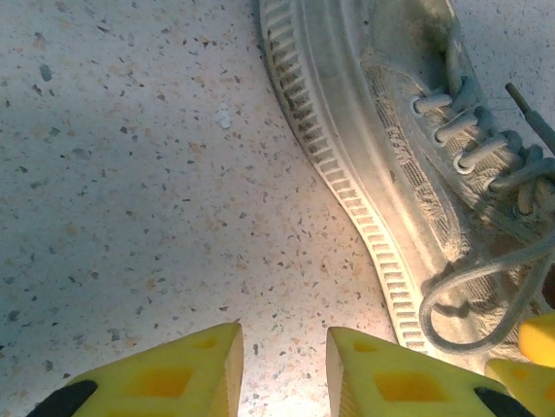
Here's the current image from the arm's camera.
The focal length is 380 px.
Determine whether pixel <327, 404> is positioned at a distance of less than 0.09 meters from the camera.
no

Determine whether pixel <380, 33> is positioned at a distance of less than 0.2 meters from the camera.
yes

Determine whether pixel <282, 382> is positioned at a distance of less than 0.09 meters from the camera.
no

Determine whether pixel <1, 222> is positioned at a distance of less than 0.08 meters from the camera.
no

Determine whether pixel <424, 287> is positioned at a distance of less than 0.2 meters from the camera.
yes

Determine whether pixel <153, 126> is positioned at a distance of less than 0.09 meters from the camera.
no

